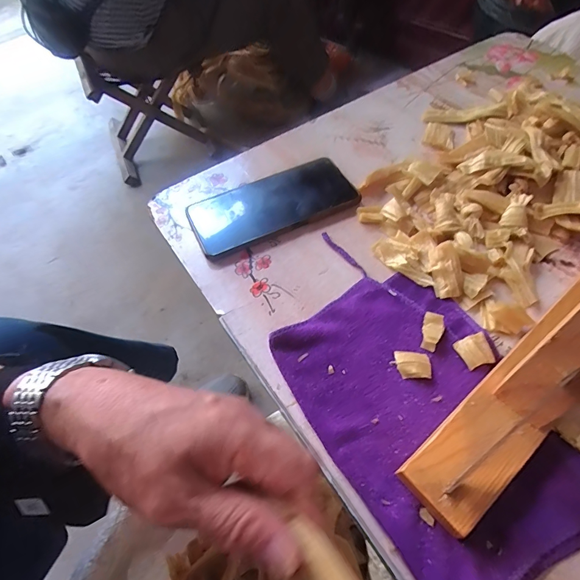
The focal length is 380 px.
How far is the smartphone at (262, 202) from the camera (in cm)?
38.9
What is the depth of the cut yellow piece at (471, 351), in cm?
28.6
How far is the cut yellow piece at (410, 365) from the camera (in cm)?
28.2
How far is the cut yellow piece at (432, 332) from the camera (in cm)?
29.5
